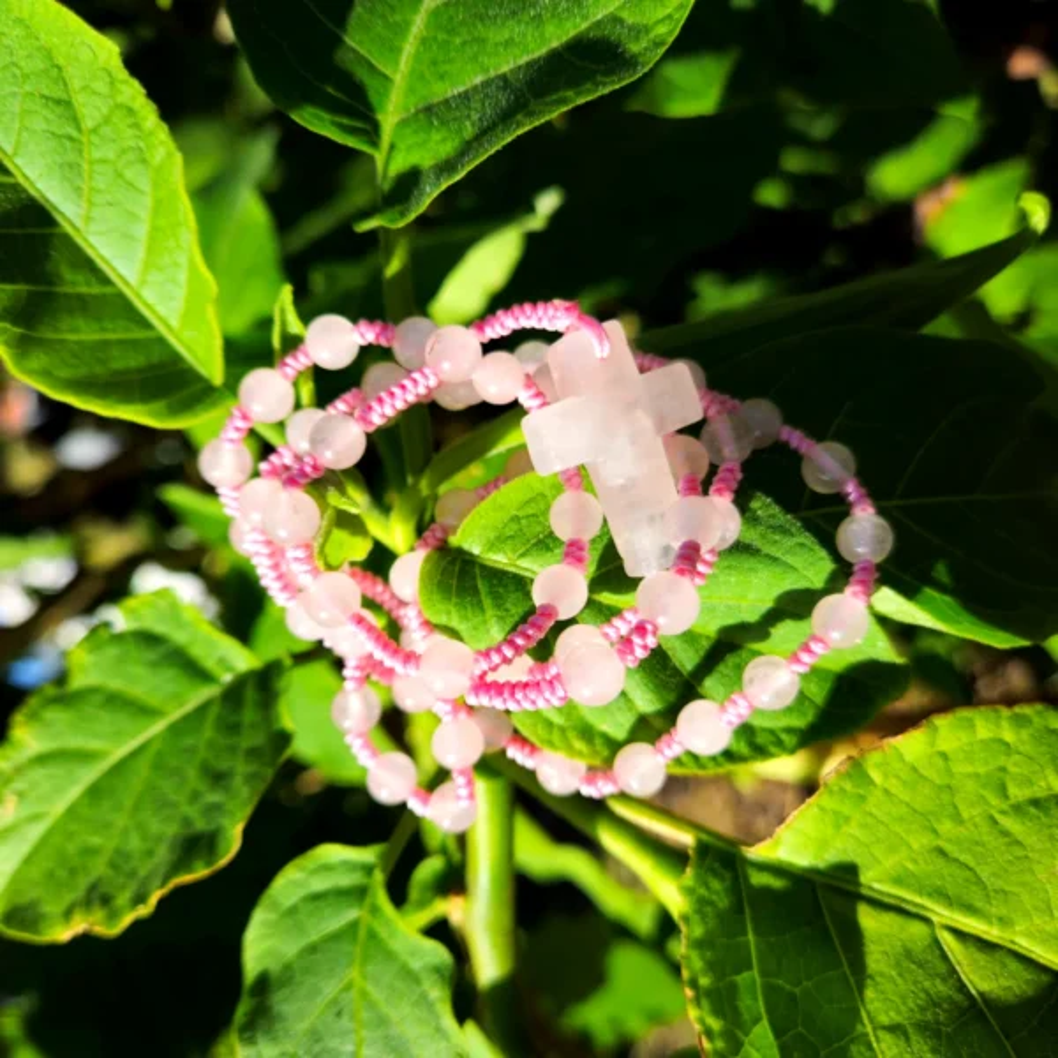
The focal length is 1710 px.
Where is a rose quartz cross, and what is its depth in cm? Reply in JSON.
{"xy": [616, 438], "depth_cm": 20.7}
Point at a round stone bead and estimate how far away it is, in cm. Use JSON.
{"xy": [447, 667], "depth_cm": 21.8}
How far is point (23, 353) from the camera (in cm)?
23.3
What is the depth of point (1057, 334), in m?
0.30
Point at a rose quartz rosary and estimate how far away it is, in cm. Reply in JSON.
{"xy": [559, 439], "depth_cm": 20.7}
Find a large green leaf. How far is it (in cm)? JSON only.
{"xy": [683, 662], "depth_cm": 23.5}
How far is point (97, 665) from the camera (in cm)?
26.7
